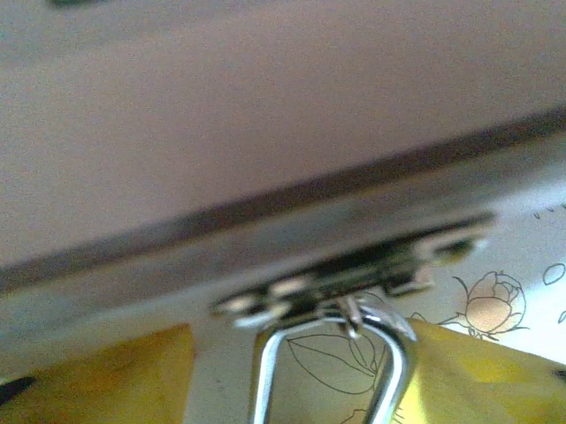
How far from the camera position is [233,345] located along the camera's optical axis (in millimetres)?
97

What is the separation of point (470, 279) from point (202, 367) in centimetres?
8.1

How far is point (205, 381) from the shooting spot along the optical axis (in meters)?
0.10

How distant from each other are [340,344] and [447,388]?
3.7cm

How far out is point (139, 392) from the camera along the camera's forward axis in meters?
0.06

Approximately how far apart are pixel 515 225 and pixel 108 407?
114 mm

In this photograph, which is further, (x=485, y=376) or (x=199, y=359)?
(x=199, y=359)

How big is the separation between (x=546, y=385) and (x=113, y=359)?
8.3cm

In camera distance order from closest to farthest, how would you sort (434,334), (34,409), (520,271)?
(34,409), (434,334), (520,271)

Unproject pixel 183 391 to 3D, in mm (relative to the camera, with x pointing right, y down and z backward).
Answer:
(-26, 46, -88)

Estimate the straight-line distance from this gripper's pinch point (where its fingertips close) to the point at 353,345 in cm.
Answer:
1.8

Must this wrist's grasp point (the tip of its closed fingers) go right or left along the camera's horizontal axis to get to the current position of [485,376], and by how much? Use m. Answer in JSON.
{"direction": "right", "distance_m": 0.041}

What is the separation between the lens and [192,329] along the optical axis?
9.8 centimetres

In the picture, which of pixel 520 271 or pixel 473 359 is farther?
pixel 520 271

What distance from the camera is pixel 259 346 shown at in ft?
0.32

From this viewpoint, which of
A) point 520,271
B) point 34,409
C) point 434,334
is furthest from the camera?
point 520,271

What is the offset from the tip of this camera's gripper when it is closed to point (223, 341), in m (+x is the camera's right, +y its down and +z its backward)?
(-0.020, 0.002, -0.004)

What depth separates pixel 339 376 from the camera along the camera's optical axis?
95 millimetres

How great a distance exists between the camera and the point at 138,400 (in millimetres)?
64

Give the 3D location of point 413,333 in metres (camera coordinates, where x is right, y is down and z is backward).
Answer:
(0.030, 0.029, -0.081)

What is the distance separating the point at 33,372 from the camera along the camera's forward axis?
67 millimetres

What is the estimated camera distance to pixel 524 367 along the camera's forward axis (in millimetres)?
65

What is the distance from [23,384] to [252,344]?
0.171ft

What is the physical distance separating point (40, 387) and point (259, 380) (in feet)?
0.17

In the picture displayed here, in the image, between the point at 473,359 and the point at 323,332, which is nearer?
the point at 473,359

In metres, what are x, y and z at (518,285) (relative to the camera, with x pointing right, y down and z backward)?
(0.068, 0.022, -0.100)
